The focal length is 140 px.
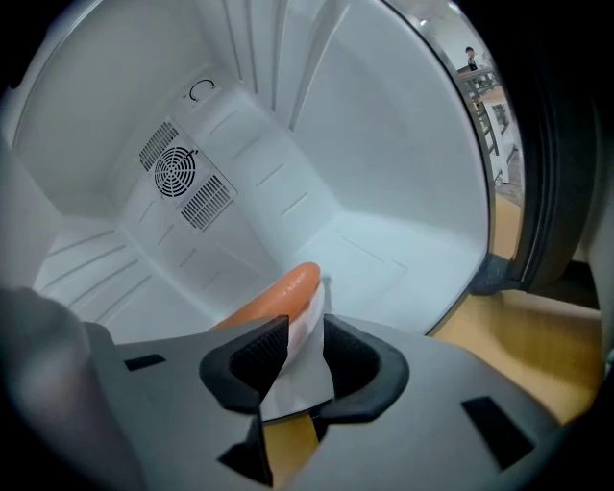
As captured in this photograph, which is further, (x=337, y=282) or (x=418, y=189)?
(x=337, y=282)

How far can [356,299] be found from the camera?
11.7 cm

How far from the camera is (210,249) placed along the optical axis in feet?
0.737

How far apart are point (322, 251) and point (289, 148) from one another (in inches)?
6.68

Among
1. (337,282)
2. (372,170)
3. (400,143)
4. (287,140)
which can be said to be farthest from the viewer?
(287,140)

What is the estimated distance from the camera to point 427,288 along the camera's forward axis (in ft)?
0.268

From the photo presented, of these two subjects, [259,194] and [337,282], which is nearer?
[337,282]

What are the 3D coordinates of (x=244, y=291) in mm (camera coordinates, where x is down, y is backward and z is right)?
(88, -258, -119)

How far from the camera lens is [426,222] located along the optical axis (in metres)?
0.107

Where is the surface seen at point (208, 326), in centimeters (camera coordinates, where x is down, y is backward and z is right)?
(16.4, -23.7, -20.0)

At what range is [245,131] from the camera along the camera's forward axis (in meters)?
0.180

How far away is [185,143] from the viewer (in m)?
0.162

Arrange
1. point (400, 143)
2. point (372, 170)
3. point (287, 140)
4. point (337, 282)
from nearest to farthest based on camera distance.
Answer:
point (400, 143), point (372, 170), point (337, 282), point (287, 140)

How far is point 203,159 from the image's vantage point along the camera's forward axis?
17.9cm

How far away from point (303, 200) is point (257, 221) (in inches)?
3.32

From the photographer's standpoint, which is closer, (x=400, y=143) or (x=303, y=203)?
(x=400, y=143)

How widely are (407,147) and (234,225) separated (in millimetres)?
241

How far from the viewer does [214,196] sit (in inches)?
7.96

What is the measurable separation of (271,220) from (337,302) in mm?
168

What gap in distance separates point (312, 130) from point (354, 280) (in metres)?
0.172

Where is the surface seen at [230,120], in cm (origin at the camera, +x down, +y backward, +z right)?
(-19.5, -16.9, -12.0)

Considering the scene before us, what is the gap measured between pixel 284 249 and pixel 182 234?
18.6 centimetres

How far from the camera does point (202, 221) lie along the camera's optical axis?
0.684 ft
